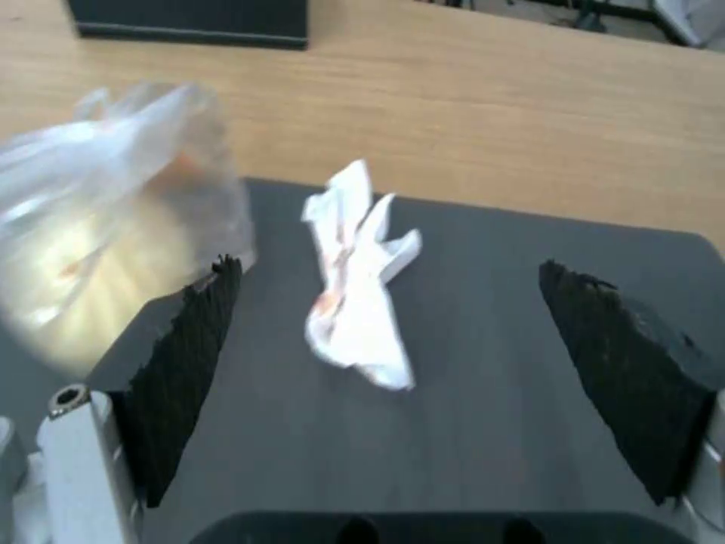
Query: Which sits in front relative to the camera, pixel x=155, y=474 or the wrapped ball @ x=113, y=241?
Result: Pixel x=155, y=474.
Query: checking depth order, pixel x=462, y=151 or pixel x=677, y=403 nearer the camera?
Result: Pixel x=677, y=403.
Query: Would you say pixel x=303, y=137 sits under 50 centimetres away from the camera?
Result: Yes.
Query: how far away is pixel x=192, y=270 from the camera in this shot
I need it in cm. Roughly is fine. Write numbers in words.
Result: Eighteen centimetres.
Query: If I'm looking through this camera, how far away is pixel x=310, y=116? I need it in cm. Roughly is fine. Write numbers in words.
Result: Twenty-nine centimetres.
